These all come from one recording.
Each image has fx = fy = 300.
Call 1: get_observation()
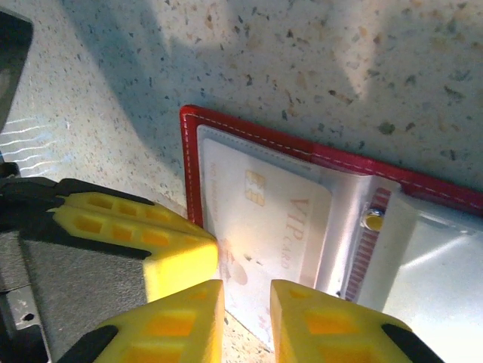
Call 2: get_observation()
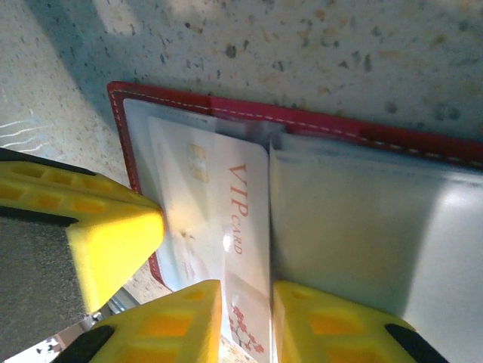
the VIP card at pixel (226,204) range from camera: 9.1 cm
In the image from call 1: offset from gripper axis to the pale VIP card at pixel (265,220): right by 0.7 cm, up by 1.4 cm
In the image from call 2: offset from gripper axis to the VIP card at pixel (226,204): left by 0.6 cm, up by 2.6 cm
